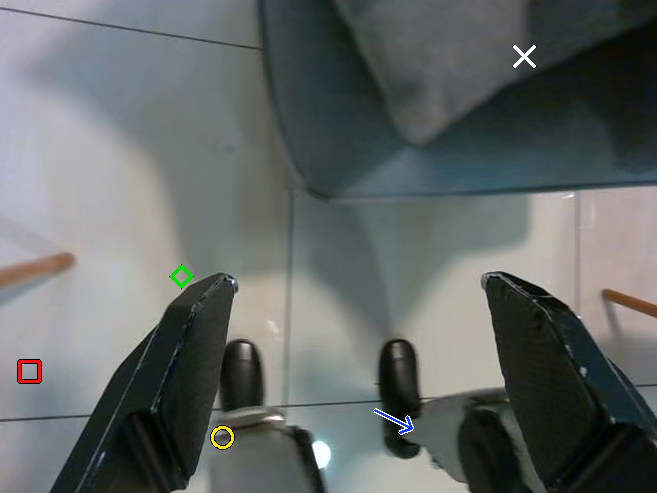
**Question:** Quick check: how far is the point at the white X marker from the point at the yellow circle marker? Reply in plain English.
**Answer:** About 0.347m, straight-line.

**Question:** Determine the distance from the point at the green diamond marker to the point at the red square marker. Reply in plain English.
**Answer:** Around 0.234m.

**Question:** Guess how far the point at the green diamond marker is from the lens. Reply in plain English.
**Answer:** 0.639m, roughly.

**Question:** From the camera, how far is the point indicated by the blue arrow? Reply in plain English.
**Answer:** Looks like 0.606m.

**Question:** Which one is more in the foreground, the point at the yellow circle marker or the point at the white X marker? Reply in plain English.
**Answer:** Going with the point at the white X marker.

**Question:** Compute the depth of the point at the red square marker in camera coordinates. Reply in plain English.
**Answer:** Its depth is about 0.573m.

